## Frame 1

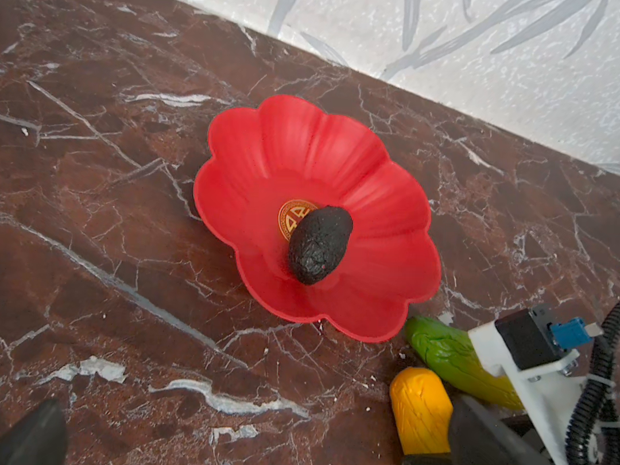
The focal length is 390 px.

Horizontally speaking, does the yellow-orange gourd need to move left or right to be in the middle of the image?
left

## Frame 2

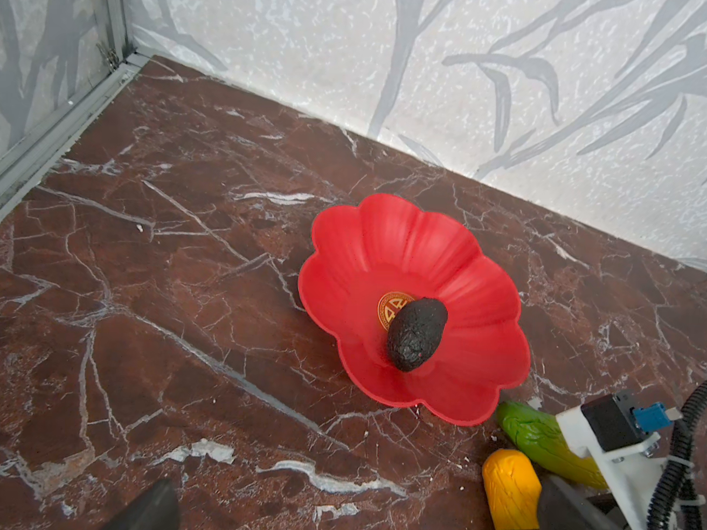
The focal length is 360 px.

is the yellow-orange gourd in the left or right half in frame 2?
right

